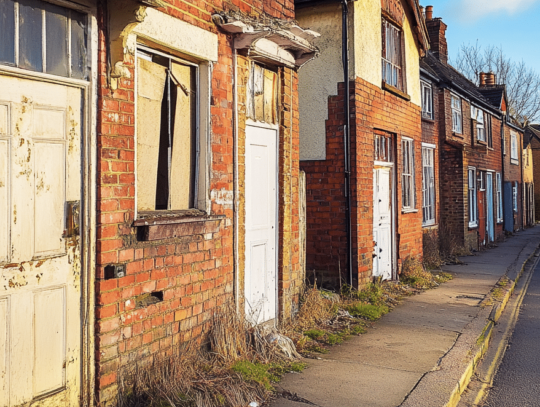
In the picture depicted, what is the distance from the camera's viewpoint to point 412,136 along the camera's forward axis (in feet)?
40.4

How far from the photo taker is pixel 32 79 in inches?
137

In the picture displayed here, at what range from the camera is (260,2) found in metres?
6.41

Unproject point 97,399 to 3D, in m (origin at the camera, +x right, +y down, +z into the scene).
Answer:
(-1.27, 1.44, 3.91)

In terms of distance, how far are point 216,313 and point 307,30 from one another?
3.64m

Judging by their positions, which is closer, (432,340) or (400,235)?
(432,340)

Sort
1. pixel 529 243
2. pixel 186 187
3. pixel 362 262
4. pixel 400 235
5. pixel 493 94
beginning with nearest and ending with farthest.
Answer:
pixel 186 187 < pixel 362 262 < pixel 400 235 < pixel 529 243 < pixel 493 94

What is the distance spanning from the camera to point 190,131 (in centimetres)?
521

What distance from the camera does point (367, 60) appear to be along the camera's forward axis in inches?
388

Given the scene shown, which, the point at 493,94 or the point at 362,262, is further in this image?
the point at 493,94

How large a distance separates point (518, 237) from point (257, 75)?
22.9 meters

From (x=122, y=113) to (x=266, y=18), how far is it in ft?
9.30

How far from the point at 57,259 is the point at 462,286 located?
946 centimetres

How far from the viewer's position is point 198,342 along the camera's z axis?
5.13 metres

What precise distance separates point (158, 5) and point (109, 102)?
2.72 ft

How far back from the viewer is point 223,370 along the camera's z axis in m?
4.83

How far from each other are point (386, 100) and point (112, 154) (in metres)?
7.79

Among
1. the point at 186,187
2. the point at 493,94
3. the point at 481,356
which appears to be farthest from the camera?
the point at 493,94

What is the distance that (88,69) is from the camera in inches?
152

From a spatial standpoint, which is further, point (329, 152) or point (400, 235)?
point (400, 235)

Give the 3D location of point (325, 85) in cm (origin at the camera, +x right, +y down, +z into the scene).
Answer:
(98, -211, 960)

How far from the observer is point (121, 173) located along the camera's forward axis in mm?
4115

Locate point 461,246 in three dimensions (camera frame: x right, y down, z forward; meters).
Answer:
(6.15, 1.37, 17.59)
